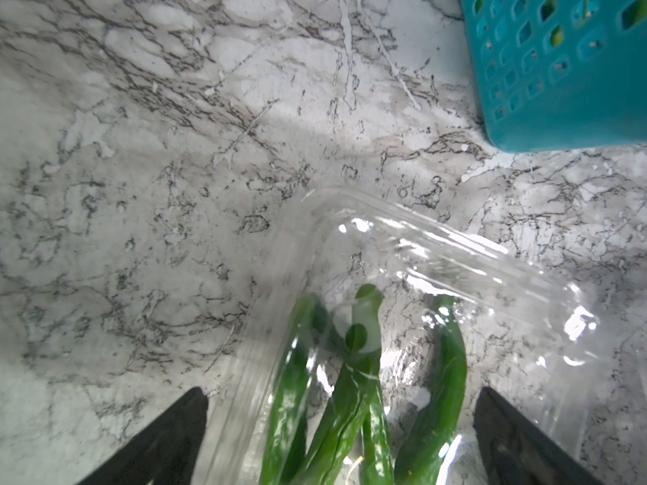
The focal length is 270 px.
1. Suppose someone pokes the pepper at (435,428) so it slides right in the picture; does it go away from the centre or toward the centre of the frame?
away from the centre
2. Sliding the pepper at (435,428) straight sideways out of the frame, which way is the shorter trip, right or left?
right
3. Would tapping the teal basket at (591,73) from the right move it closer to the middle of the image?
yes
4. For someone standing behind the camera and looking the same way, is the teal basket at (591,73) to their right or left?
right
